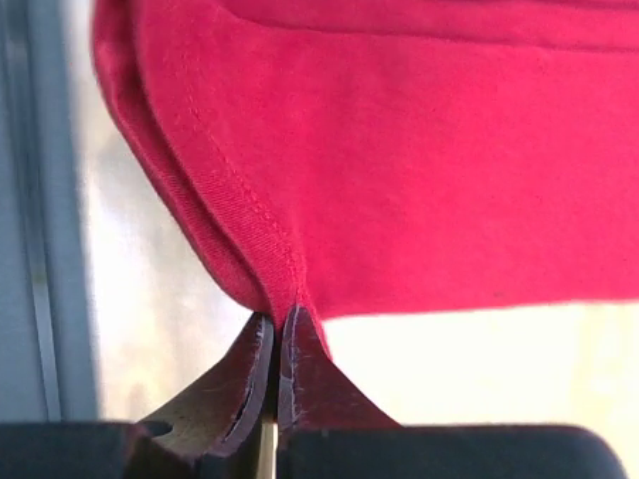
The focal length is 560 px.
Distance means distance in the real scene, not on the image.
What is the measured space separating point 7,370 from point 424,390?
191mm

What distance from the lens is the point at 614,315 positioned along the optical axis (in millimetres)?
298

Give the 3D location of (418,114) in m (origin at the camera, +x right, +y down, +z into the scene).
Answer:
(0.043, -0.054, 0.244)

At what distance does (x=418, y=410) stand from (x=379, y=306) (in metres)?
0.062

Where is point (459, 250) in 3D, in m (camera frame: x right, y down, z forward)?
(0.066, 0.005, 0.265)

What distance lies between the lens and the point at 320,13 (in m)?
0.227

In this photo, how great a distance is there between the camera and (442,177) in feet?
0.833

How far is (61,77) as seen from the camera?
21.0 centimetres

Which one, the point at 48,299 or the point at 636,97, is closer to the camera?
the point at 48,299

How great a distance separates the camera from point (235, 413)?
0.261ft

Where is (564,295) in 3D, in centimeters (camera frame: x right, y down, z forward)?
(12.4, 2.8, 28.5)

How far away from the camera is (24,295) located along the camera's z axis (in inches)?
8.75

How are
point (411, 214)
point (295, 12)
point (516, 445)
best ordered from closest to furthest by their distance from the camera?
1. point (516, 445)
2. point (295, 12)
3. point (411, 214)

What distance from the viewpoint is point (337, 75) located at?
0.234 metres

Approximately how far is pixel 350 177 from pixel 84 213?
0.112 m

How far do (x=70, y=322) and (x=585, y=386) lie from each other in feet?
0.862

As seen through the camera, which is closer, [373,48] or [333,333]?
[373,48]

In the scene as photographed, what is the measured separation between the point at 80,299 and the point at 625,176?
0.849 feet

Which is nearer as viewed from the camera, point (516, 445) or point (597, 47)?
point (516, 445)

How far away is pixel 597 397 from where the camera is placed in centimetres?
30.8

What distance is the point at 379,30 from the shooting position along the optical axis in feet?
0.767

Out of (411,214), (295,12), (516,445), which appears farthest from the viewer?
(411,214)

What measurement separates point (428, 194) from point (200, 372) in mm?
130
